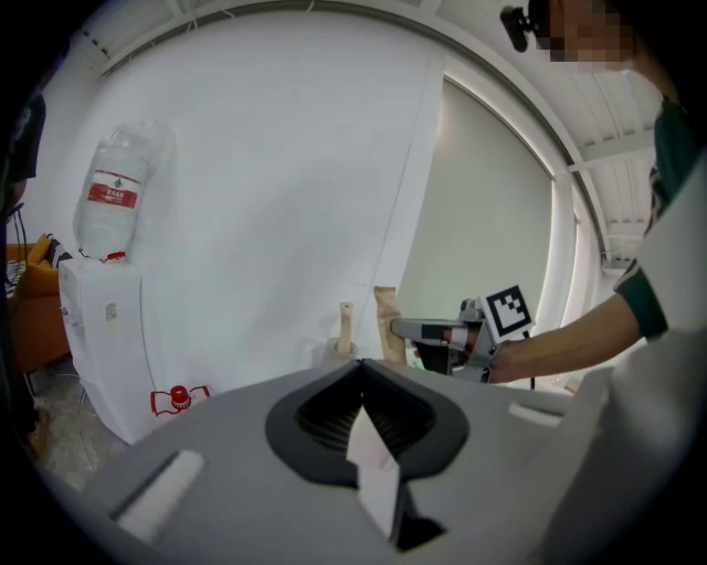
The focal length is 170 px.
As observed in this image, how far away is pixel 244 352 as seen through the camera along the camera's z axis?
18.58 inches

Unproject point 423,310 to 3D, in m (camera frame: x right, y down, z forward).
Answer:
(0.317, 0.142, 0.743)

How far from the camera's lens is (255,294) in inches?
18.27

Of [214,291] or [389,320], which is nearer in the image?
[389,320]

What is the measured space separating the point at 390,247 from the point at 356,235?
4.56 inches

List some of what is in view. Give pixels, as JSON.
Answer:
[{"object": "thin white strip", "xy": [373, 469]}]

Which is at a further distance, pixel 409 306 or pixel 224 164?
pixel 409 306

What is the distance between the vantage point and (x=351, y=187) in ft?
1.570

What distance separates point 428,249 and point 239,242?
28.97 inches

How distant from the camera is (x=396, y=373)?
0.086m

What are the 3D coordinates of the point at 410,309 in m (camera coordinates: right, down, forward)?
(0.246, 0.132, 0.728)

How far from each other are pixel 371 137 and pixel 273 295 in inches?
24.39

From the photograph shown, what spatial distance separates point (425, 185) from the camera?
515 millimetres

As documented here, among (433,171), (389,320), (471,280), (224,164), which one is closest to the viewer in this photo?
(389,320)

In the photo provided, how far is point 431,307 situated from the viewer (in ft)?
2.459

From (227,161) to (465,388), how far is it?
737 mm

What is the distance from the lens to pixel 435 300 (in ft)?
2.463

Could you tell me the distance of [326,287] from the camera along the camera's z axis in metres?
0.499
